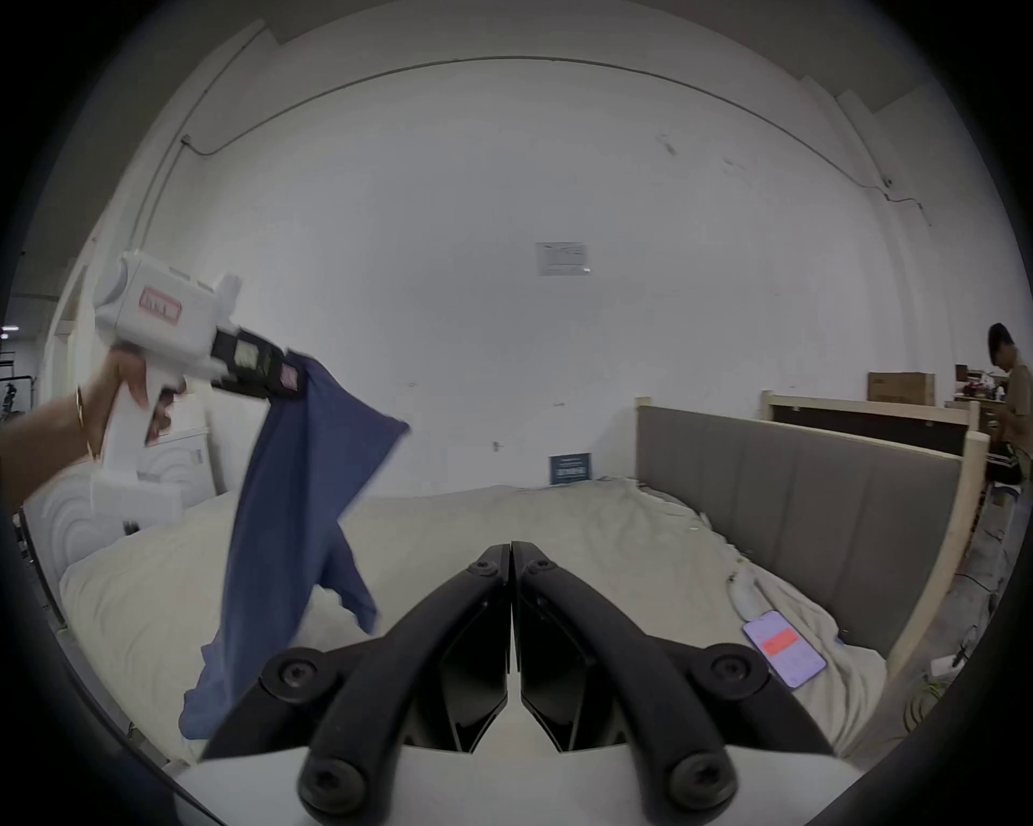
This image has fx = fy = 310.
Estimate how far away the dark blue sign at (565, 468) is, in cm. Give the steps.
Actual size: about 17.6 cm
Endpoints: (550, 470), (590, 467)
Size in the image = sqrt((590 - 550)^2 + (470 - 467)^2) = 40 px
Distance from the camera = focal length * actual size / size in the image = 310 * 17.6 / 40 = 136.4 cm
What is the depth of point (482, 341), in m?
1.223
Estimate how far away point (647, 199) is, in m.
1.195
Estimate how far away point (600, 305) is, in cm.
123.3
